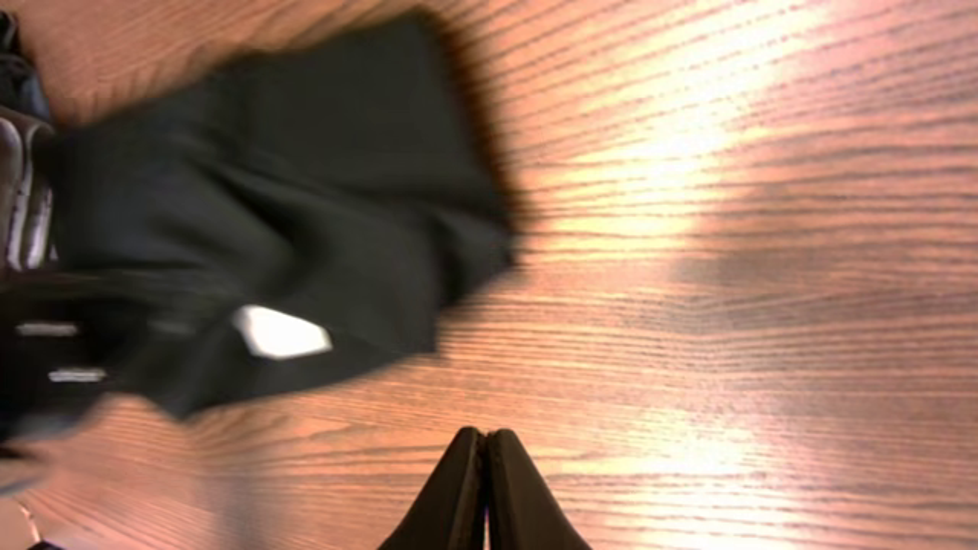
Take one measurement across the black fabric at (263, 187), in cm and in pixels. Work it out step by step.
Physical size ≈ 22.9 cm
Opposite edges: (224, 66), (328, 382)
Apparent size = √((328 − 224)² + (382 − 66)²) = 333 px
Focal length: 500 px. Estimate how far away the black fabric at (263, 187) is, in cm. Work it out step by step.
Distance = focal length × physical size / apparent size = 500 × 22.9 / 333 = 34.4 cm
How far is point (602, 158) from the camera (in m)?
0.24
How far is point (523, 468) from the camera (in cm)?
7.4
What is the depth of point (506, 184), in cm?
26.4
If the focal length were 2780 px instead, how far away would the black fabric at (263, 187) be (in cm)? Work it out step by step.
Distance = focal length × physical size / apparent size = 2780 × 22.9 / 333 = 191.2 cm
